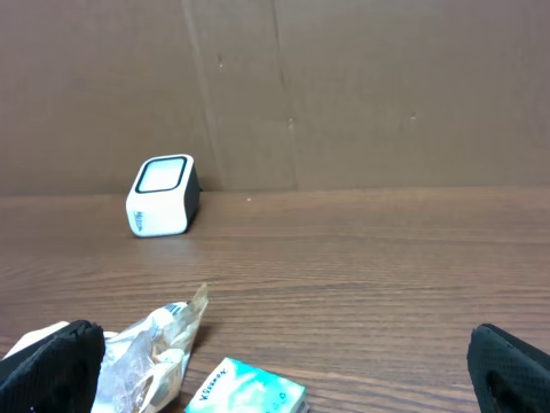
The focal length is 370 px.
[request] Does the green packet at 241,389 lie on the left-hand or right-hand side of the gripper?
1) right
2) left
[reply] 2)
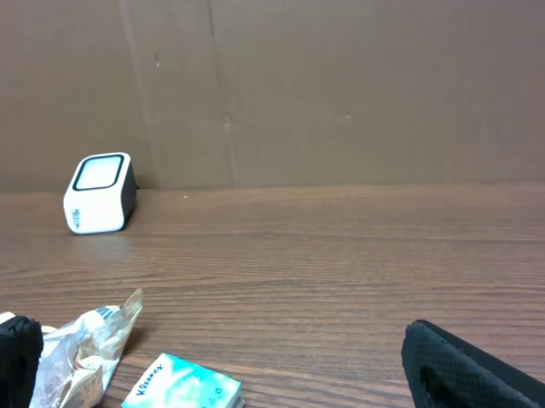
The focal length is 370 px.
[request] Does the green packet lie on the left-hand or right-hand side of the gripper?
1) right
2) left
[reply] 2)
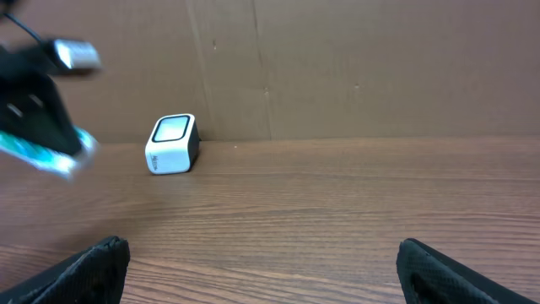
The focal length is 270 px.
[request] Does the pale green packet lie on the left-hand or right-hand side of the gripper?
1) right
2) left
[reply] 2)
